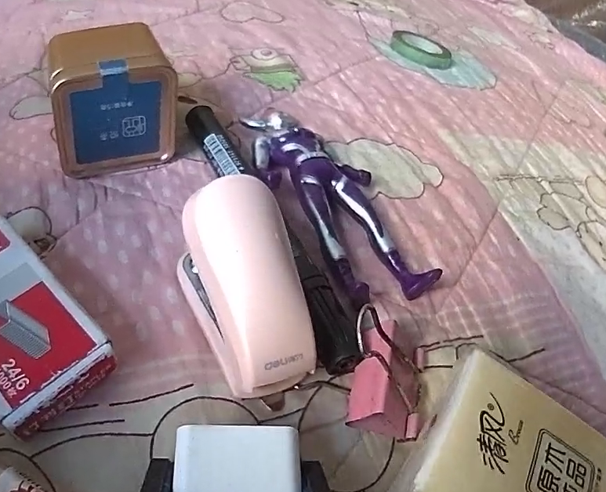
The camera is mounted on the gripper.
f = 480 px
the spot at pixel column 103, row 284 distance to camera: 15.0 centimetres
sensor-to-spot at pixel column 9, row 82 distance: 22.9 centimetres
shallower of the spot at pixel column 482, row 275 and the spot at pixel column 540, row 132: the spot at pixel column 482, row 275
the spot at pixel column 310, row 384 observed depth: 14.1 centimetres
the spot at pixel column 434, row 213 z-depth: 21.4 centimetres
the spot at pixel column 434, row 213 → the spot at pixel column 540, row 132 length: 17.0 centimetres
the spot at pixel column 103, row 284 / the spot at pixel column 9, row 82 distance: 16.6 centimetres
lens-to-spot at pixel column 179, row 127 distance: 21.7 centimetres
